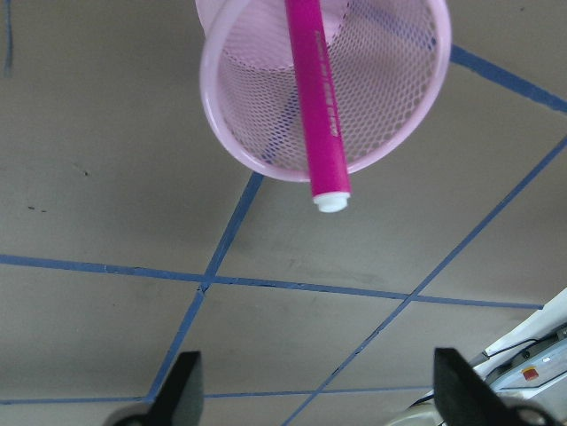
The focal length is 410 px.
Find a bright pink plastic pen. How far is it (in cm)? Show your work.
Pixel: (315, 89)
Edges: (300, 107), (336, 102)
Apparent size = sqrt((336 - 300)^2 + (107 - 102)^2) = 36 px
Actual size: about 1.3 cm
Distance = focal length * actual size / apparent size = 410 * 1.3 / 36 = 14.8 cm
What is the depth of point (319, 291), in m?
0.425
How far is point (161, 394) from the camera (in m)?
0.118
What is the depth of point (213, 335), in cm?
43.7
